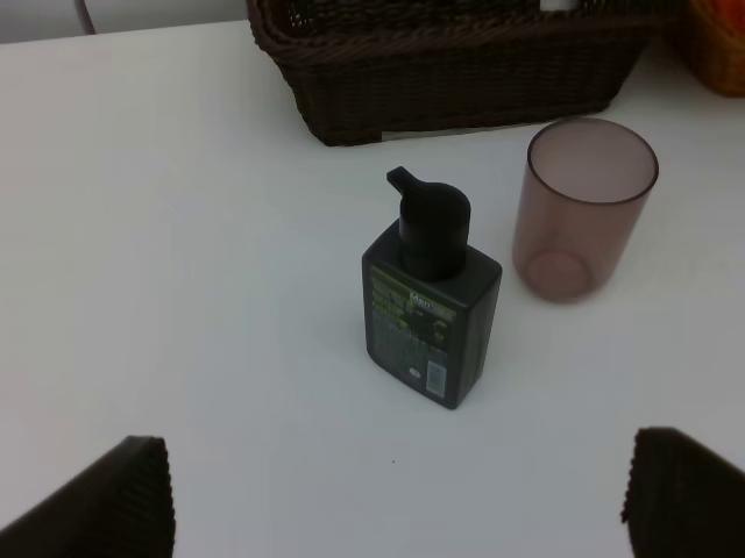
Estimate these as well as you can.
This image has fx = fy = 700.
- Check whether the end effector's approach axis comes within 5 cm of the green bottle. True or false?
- false
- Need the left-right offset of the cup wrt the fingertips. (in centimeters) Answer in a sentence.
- Seen from the wrist camera, the cup is offset from the fingertips by 10.2 cm right.
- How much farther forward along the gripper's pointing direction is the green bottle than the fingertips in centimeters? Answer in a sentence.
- The axial distance from the jaws to the green bottle is 19.6 cm.
